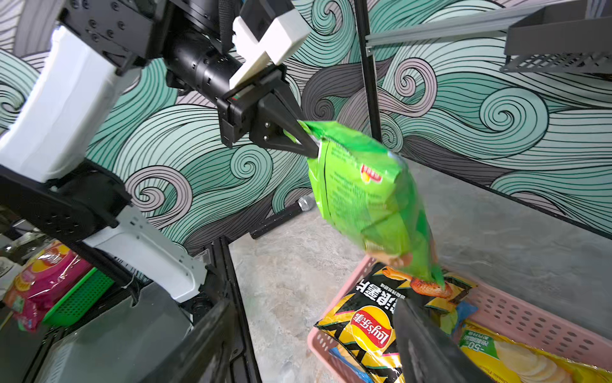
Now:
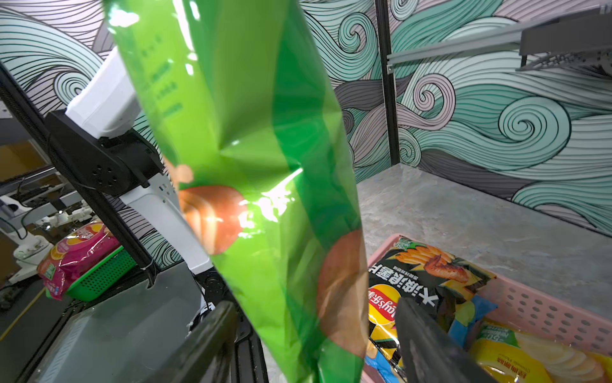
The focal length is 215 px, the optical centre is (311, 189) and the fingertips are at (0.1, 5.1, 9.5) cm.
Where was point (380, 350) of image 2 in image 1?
[372, 375]
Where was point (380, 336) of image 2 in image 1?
[371, 363]
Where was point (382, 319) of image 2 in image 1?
[372, 346]
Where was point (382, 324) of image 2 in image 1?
[372, 351]
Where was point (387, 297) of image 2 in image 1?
[376, 321]
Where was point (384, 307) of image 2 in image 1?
[374, 333]
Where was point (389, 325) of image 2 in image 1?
[379, 352]
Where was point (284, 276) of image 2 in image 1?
out of view
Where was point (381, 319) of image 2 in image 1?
[371, 346]
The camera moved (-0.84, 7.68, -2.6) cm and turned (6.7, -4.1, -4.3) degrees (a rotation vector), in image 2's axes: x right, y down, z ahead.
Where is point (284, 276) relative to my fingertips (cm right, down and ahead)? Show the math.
Match in image 1: out of view, so can't triangulate
Depth ≈ 6.7 cm
Right of the camera ≈ -0.8 cm
Down from the camera ≈ 2.5 cm
From the fingertips = (right, down, depth) - fingertips = (-0.8, 2.5, 6.7) - (0.1, 5.1, 9.5) = (-0.9, -2.6, -2.8) cm
Between the fingers? no
